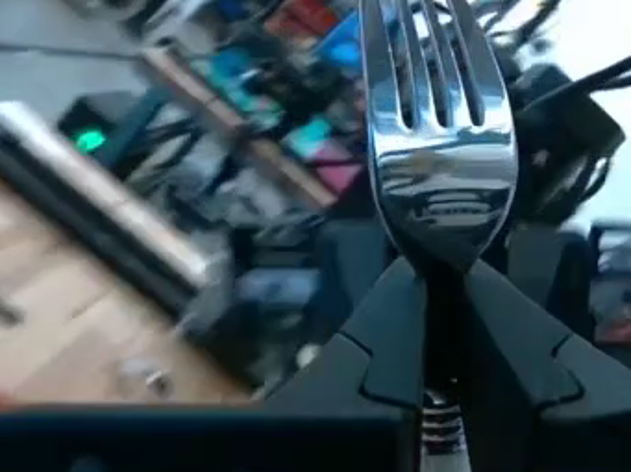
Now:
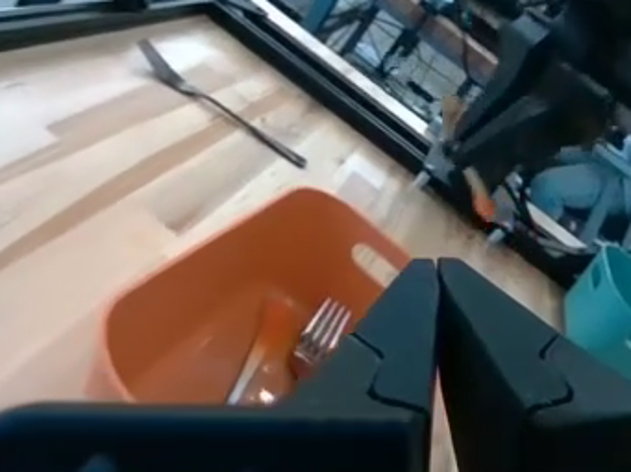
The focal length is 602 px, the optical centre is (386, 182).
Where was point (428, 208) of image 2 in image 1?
[184, 364]
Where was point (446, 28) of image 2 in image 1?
[263, 153]
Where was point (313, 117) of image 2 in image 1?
[57, 257]
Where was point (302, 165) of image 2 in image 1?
[16, 321]
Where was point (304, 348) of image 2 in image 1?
out of view
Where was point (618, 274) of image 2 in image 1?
hidden
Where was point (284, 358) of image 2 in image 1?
out of view
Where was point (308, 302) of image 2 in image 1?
out of view
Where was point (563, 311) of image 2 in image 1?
out of view
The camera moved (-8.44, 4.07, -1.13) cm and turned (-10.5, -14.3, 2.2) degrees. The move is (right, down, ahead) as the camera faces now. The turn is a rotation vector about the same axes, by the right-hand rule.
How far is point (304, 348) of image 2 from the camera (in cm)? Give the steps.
In image 1: out of view, so can't triangulate
Depth: about 35.7 cm
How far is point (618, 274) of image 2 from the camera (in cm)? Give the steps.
In image 1: hidden, so can't triangulate
Depth: about 64.6 cm
